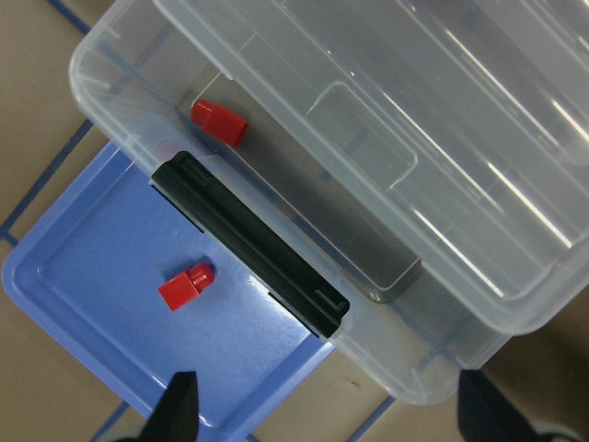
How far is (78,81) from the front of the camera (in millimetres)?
311

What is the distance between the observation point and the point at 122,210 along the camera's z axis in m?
0.490

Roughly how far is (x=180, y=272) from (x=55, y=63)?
271 millimetres

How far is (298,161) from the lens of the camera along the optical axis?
476 millimetres

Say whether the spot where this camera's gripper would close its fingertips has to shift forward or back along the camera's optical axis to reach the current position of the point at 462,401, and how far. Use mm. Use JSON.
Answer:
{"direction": "back", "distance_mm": 19}

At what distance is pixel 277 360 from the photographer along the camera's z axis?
510mm

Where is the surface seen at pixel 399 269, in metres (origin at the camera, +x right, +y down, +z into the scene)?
(0.116, 0.056, 0.489)

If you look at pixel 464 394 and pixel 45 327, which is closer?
pixel 464 394

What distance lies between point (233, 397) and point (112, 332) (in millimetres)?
164

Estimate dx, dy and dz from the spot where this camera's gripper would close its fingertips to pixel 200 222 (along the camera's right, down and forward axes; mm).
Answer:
(-85, -57, 158)

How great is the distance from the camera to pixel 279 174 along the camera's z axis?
47.7cm

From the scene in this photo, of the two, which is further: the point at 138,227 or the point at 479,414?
the point at 138,227

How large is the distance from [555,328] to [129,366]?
0.506m

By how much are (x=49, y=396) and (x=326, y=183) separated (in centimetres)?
42.6

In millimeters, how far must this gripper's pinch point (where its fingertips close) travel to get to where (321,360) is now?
344

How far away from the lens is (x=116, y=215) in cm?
49.1

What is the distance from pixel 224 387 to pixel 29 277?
0.260 m

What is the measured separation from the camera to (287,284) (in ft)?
1.056

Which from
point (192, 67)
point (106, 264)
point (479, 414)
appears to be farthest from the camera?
point (106, 264)

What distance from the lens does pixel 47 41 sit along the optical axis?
1.541 feet

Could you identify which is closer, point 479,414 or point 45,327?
point 479,414

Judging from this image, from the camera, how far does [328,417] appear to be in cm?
51.9

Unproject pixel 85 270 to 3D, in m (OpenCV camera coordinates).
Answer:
(-0.250, 0.058, 0.499)

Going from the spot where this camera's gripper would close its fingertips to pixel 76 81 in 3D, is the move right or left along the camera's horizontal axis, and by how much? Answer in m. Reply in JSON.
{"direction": "left", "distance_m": 0.174}

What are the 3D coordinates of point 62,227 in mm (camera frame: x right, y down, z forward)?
(-266, 8, 479)

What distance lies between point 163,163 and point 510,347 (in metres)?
0.442

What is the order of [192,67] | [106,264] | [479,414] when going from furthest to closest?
[106,264] → [192,67] → [479,414]
